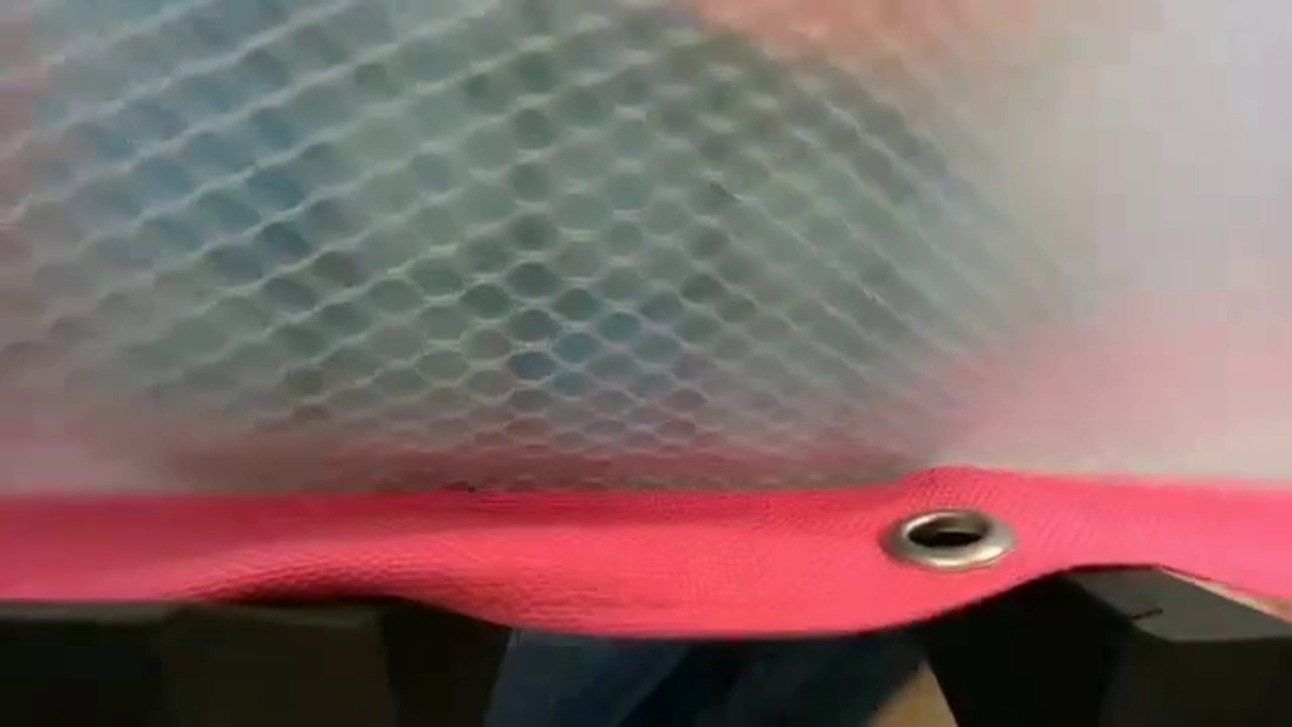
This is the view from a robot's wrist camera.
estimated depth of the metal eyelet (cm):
7
